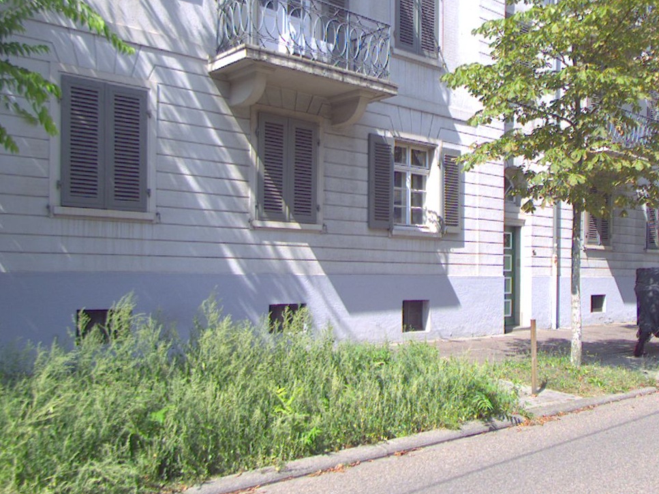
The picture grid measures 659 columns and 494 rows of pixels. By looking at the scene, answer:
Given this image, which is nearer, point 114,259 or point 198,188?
point 114,259

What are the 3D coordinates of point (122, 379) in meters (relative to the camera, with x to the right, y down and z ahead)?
(-1.74, 1.08, 5.75)

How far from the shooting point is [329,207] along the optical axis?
466 inches

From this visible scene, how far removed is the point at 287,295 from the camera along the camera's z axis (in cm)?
1120

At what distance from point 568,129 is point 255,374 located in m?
6.34

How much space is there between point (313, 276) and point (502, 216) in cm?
530

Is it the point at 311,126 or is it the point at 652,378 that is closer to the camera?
the point at 652,378

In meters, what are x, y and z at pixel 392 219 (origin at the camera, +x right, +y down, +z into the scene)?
(1.20, -0.49, 12.62)

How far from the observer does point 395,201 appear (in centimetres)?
1447

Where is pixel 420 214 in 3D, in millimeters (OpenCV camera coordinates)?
(1878, -623, 13760)

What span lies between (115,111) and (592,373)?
736cm

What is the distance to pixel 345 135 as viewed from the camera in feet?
39.6

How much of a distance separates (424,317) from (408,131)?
3.53 meters

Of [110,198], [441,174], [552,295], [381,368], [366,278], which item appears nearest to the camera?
[381,368]

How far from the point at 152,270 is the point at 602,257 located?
12.7 m

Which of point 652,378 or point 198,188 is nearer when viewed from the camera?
point 652,378

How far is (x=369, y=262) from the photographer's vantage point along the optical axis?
1239 centimetres

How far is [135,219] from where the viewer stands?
9.68 metres

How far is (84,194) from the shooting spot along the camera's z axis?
9203 millimetres

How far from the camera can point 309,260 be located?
37.9 ft

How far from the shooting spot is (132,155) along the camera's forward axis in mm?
9655

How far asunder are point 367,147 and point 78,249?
17.9 ft

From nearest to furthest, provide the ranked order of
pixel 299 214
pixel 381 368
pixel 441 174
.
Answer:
pixel 381 368
pixel 299 214
pixel 441 174
